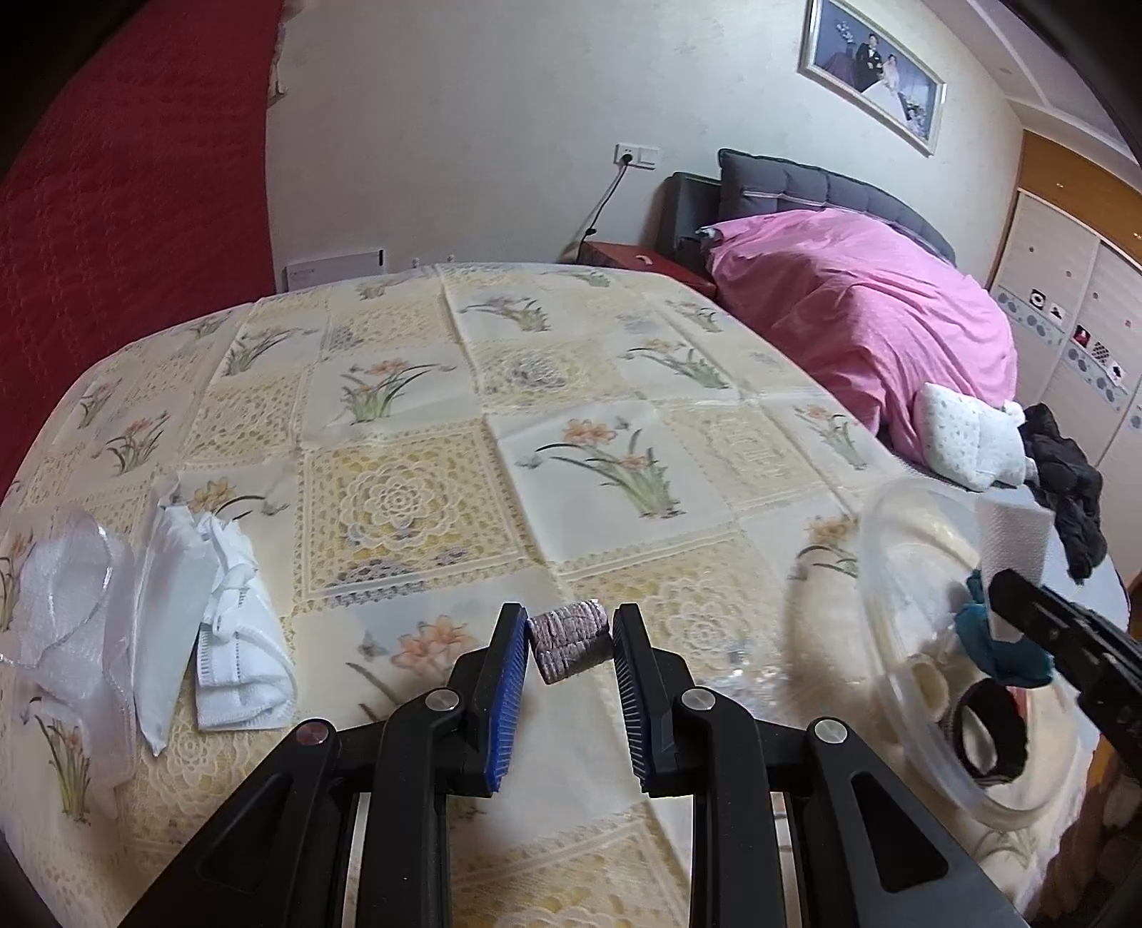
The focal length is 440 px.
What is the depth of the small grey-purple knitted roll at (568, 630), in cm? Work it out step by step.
Real size ≈ 1.9 cm
Edge pixels: (561, 607), (583, 671)
Apparent size = sqrt((583 - 561)^2 + (671 - 607)^2) = 68 px
Distance from the camera = focal length * real size / apparent size = 440 * 1.9 / 68 = 12.3 cm
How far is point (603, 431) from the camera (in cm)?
24.7
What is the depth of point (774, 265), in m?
1.032
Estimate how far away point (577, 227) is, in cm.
145.1
